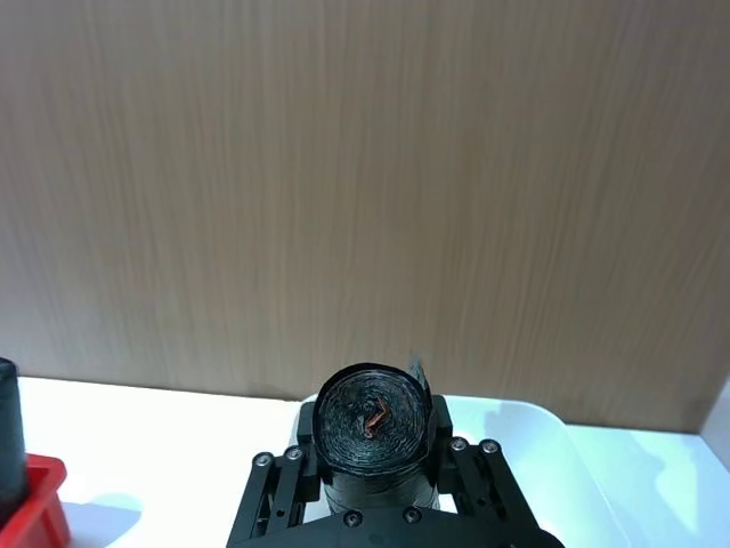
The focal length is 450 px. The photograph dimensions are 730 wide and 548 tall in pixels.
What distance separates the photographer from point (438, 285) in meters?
0.414

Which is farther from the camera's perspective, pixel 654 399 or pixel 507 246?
pixel 654 399

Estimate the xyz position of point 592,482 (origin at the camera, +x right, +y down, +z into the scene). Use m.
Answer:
(0.138, 0.125, 0.268)

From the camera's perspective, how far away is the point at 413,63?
0.334m

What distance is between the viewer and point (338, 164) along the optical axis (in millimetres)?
372

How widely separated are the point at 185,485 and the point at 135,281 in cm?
19.6

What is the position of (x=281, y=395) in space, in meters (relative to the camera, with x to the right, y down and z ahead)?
(-0.089, 0.132, 0.489)

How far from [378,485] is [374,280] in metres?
0.297

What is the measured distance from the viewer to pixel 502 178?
366mm

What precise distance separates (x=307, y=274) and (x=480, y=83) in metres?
0.218

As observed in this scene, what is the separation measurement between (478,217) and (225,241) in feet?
0.745

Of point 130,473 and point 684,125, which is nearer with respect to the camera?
point 684,125

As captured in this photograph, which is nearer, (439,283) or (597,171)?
(597,171)

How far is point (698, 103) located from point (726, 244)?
12.5cm

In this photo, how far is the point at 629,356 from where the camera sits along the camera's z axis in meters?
0.432

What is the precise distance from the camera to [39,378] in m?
0.500

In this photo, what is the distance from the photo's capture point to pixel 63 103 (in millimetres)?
367

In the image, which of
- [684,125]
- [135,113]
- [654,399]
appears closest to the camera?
[684,125]

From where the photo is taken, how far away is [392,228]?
393 millimetres

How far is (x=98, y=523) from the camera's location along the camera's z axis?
0.352 m

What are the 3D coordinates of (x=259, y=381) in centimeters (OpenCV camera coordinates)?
(-11.1, 11.6, 48.3)

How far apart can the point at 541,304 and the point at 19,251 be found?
50.1 cm

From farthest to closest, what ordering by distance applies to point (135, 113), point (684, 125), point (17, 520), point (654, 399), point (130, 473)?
point (654, 399), point (130, 473), point (135, 113), point (684, 125), point (17, 520)
